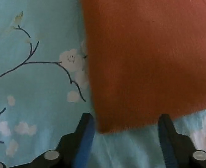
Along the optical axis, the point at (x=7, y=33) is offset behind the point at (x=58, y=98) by 2.7 cm.
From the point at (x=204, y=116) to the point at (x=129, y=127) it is 8.4 cm.
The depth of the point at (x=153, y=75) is 15.6 cm.
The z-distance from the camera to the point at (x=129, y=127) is 14.3 cm.
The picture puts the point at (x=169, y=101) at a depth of 15.0 cm.
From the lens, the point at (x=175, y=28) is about 18.3 cm away.
